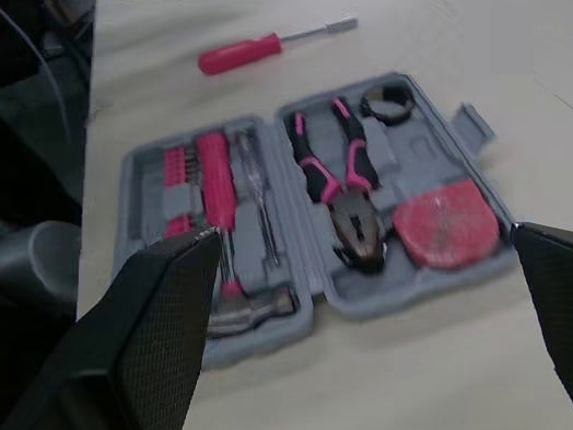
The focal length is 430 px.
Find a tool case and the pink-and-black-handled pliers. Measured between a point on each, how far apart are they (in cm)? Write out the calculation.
Tool case: pixel (422, 153), depth ≈ 31.0 cm
Pink-and-black-handled pliers: pixel (353, 218), depth ≈ 27.7 cm
Gap in the image plane ≈ 6.9 cm
Depth gap = 31.0 − 27.7 = 3.3 cm
Straight-line distance = √(gap in the image plane² + depth gap²) = √(6.9² + 3.3²) = 7.6 cm
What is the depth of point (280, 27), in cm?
49.3
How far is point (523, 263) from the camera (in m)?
0.095
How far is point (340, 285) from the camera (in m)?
0.255
